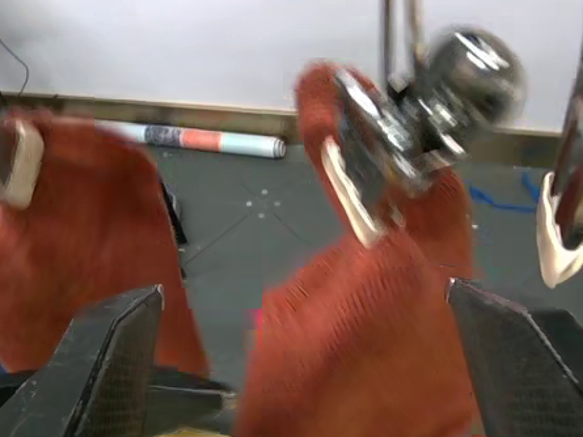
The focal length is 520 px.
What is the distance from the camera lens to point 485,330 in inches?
3.55

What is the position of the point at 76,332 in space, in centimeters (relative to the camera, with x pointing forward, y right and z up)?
(7.7, -3.3, -1.8)

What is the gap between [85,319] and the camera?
0.081 metres

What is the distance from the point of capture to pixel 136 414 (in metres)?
0.082

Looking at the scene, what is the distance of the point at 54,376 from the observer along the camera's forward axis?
0.218ft

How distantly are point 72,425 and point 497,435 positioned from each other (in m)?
0.069

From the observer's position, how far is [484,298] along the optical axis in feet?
0.301

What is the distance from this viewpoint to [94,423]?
0.209ft

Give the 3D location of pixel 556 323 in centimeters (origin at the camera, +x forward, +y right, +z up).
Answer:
(7.4, 3.8, -1.5)

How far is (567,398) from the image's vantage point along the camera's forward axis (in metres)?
0.068

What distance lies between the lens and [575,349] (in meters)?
0.071

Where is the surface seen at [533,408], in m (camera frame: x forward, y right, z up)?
(0.076, 0.036, -0.028)

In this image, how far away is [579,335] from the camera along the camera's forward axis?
0.073m
